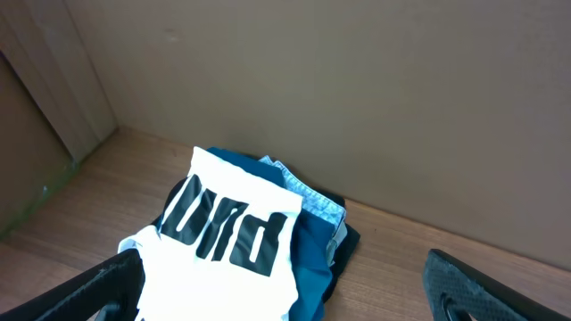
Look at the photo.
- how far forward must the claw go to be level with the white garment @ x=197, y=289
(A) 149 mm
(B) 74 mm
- (A)
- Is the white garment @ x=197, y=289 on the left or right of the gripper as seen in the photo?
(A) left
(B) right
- (A)
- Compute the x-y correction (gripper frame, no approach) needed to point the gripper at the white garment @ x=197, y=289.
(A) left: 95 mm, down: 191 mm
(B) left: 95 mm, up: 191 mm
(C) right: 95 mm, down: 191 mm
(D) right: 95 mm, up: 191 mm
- (A)
